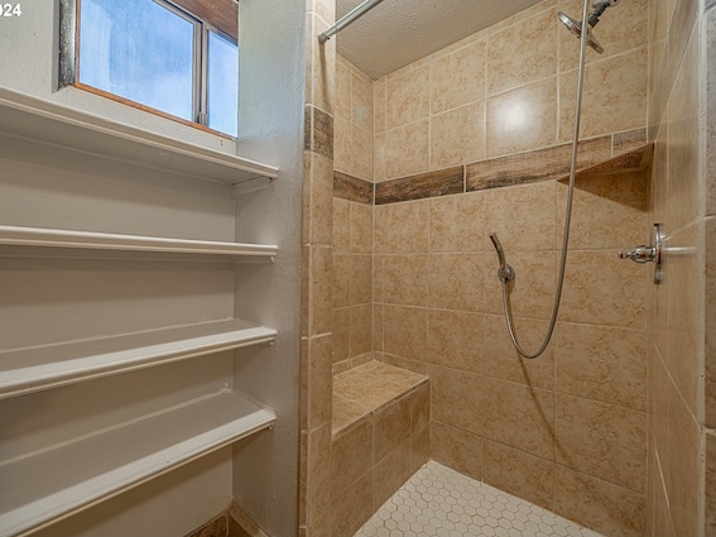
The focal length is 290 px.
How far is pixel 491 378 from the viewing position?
1380 millimetres

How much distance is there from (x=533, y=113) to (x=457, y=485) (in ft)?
5.78

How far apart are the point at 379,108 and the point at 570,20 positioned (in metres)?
1.07

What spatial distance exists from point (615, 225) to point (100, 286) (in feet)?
5.76

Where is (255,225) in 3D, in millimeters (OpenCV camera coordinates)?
(-362, -154, 1065)

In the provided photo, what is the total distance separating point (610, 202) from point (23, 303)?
1873 millimetres

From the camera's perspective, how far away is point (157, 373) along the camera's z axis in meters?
0.97

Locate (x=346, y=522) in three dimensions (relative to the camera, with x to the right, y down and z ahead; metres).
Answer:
(-0.04, 0.98, 1.14)

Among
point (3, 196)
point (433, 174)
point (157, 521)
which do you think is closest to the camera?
point (3, 196)

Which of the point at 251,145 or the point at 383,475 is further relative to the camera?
the point at 383,475

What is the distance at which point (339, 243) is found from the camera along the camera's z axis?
5.44 feet

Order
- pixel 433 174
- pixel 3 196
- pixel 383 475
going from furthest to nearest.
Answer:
pixel 433 174, pixel 383 475, pixel 3 196

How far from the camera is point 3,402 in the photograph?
731 millimetres

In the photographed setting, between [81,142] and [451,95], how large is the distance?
5.03ft

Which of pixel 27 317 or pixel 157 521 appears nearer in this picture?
pixel 27 317

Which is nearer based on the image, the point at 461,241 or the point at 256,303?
the point at 256,303

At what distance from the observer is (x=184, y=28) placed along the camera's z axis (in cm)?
115

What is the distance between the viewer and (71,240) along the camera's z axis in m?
0.63

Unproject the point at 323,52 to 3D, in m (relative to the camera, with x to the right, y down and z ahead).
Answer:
(-0.10, -0.68, 0.93)

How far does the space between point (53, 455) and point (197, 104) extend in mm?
1197

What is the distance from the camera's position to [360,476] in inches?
47.1

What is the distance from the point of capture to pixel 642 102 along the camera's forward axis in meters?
1.05

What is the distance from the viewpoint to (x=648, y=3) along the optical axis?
3.36ft
